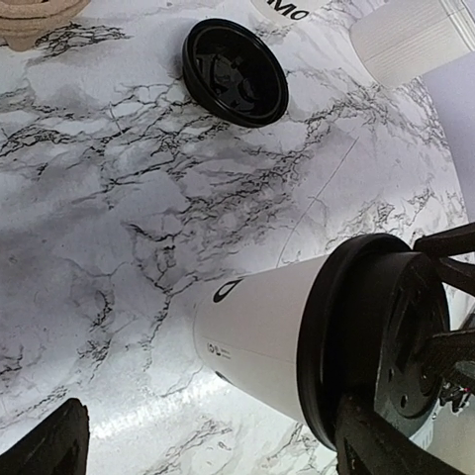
<question>how far do I still have to push forward to be even with the spare lid at column 237, row 71</question>
<answer>20.7 cm.</answer>
<question>Relative to my gripper, is the spare lid at column 237, row 71 on the left or the right?</question>
<answer>Right.</answer>
